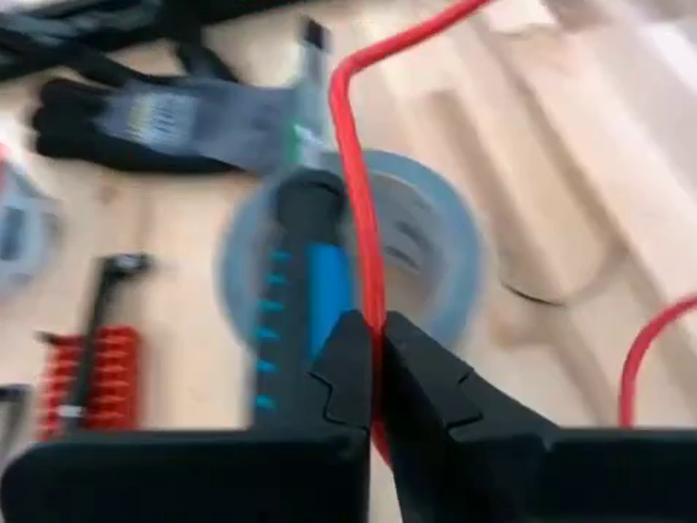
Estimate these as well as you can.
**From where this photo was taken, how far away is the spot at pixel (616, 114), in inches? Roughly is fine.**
Approx. 12 in.

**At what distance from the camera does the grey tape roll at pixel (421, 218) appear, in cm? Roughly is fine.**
Approx. 20 cm.

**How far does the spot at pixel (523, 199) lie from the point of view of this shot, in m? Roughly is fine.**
Approx. 0.27 m.

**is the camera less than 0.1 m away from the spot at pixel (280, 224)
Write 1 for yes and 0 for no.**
0

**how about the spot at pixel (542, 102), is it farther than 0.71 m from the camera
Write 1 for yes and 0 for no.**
0

